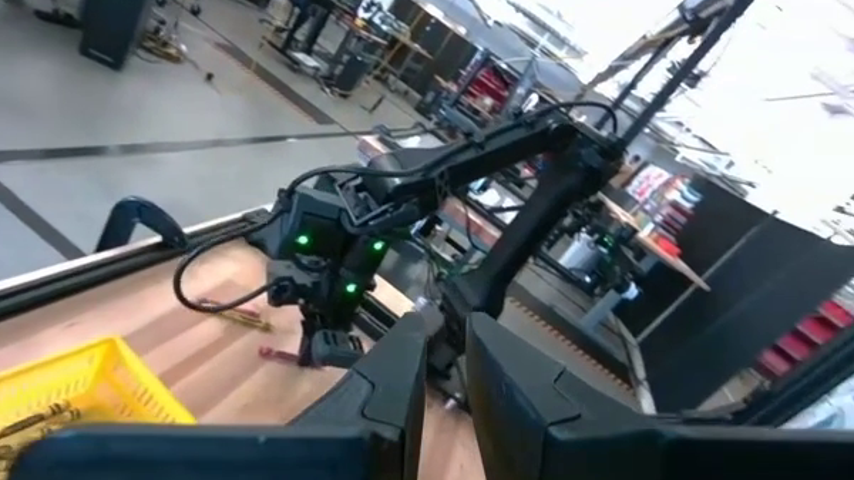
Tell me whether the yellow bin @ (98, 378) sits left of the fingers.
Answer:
Yes
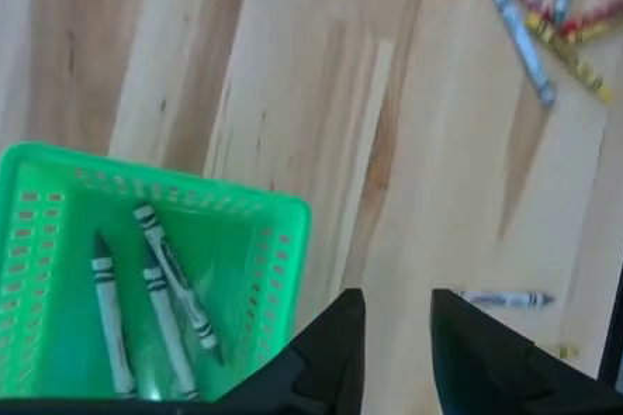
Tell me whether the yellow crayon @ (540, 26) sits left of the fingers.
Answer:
No
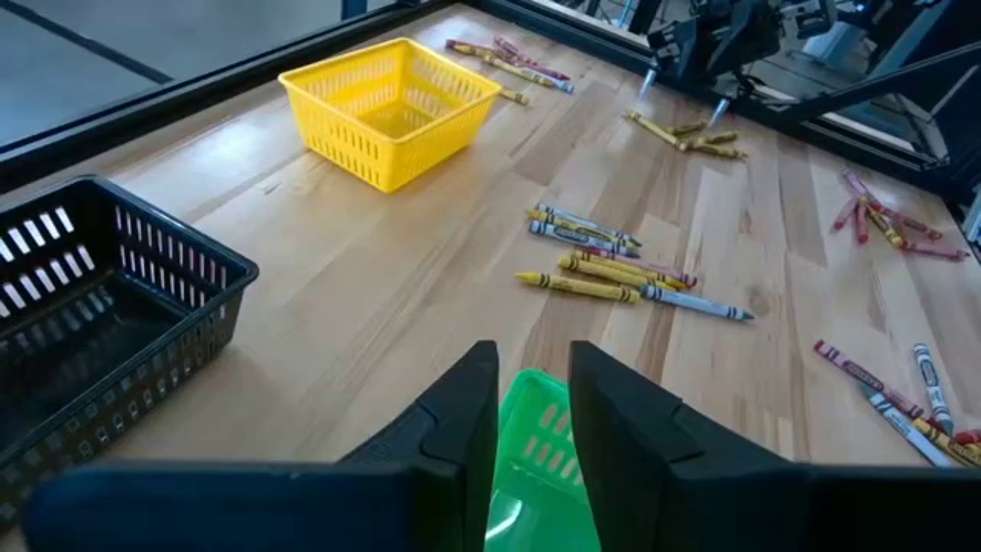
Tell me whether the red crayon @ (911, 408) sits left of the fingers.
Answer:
No
